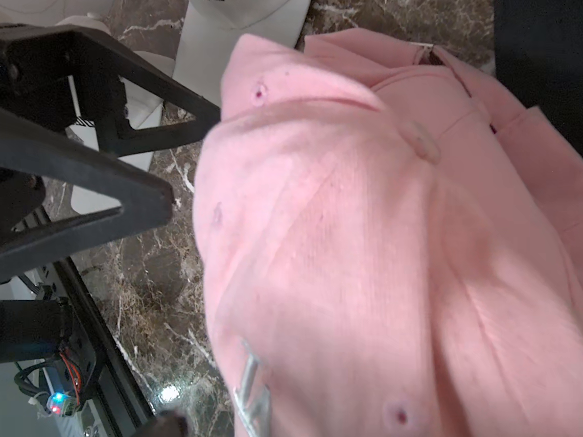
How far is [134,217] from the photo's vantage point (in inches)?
5.35

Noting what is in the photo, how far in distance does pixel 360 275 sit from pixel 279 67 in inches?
3.26

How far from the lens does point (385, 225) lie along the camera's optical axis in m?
0.076

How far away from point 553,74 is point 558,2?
0.029 m

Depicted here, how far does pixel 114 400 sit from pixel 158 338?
0.088 meters

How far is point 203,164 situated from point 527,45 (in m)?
0.158

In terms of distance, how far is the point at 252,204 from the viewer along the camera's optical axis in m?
0.098

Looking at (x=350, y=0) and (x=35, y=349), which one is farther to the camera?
(x=35, y=349)

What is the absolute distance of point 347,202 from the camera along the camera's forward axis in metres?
0.080

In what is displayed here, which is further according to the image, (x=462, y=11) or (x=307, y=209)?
(x=462, y=11)

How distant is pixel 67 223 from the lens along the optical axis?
0.453 feet

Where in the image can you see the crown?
(390, 271)

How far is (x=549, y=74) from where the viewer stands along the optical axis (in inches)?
5.64

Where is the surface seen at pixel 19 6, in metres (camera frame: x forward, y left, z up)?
(0.574, 0.379, 0.281)

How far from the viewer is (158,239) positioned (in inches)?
14.72

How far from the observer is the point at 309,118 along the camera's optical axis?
10.3cm

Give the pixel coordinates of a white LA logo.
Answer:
(257, 404)

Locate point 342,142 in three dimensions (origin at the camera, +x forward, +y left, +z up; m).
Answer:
(0.090, -0.014, 0.019)

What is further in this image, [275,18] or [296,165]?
[275,18]
